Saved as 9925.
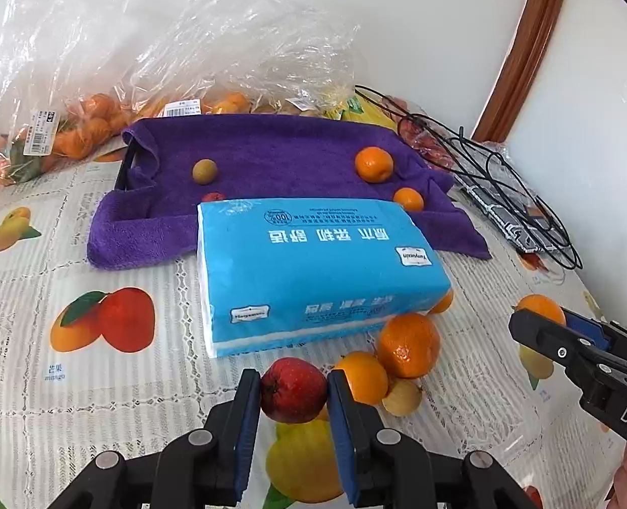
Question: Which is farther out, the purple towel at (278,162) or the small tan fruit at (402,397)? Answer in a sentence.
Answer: The purple towel sits farther back.

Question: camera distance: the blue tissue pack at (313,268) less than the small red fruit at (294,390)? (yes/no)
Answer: no

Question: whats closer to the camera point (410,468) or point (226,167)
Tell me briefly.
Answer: Closer: point (410,468)

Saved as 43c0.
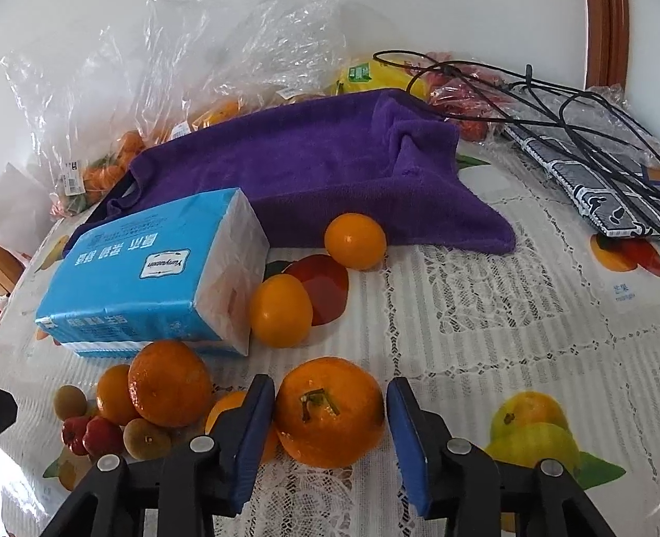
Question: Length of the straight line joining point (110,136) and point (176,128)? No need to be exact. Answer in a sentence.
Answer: It comes to 0.15 m.

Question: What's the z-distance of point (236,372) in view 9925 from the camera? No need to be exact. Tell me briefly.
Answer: Roughly 0.17 m from the viewpoint.

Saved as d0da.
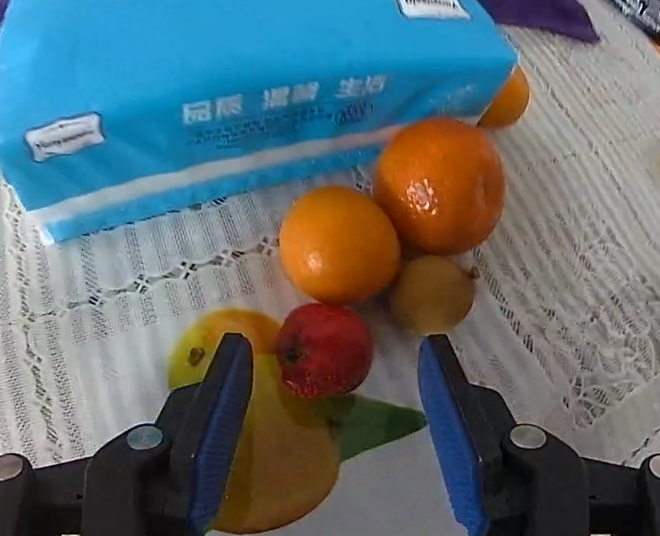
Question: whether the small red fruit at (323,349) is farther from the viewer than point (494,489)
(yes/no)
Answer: yes

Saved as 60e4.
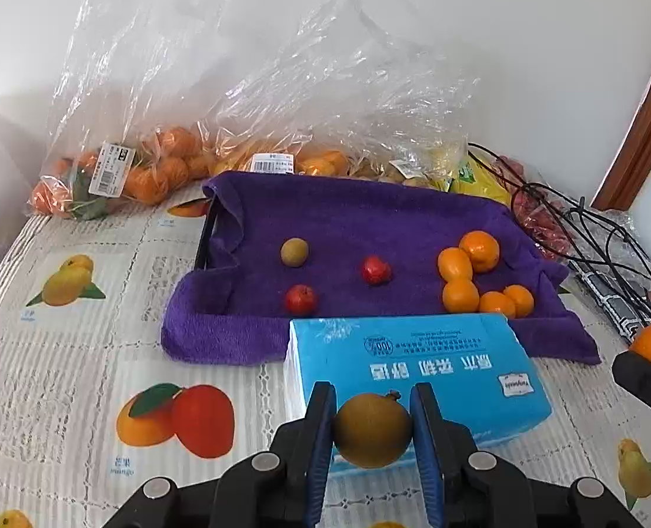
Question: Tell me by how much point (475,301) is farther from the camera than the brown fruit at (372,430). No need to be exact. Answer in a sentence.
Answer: It's 0.19 m farther away.

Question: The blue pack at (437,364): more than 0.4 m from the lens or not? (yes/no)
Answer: no

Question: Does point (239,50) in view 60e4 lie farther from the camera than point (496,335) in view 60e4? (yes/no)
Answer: yes

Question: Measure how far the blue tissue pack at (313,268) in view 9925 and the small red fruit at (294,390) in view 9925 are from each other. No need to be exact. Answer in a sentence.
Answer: That's roughly 0.08 m.

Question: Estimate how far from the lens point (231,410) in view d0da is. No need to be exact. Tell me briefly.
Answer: 0.09 m, roughly.

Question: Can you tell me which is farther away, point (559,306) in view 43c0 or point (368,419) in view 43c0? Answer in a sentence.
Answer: My answer is point (559,306) in view 43c0.

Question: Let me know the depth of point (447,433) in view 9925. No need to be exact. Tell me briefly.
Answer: Around 0.17 m.

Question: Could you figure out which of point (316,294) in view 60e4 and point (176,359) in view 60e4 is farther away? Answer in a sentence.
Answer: It's point (316,294) in view 60e4.

